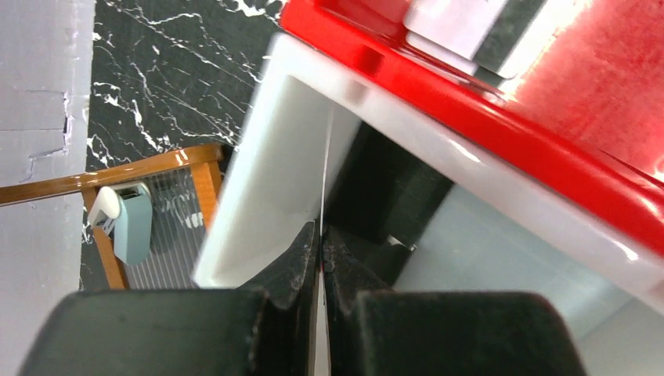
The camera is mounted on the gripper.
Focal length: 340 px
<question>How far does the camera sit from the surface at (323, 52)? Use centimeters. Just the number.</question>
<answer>10.6</answer>
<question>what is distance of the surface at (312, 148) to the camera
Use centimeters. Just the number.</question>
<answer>15.8</answer>
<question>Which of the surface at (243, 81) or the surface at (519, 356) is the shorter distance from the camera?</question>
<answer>surface at (519, 356)</answer>
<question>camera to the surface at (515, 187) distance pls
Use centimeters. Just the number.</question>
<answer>8.6</answer>
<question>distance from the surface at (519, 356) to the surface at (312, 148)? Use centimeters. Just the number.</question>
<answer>13.5</answer>
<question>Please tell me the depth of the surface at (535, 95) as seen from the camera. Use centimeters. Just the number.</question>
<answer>13.9</answer>
